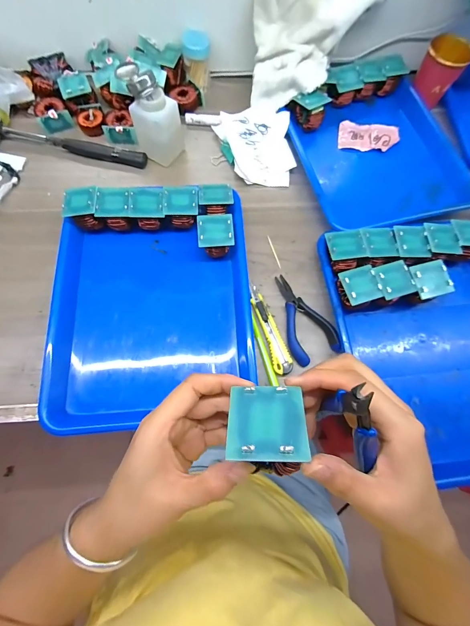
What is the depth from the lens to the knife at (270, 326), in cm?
38.4
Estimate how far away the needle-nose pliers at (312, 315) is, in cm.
38.5
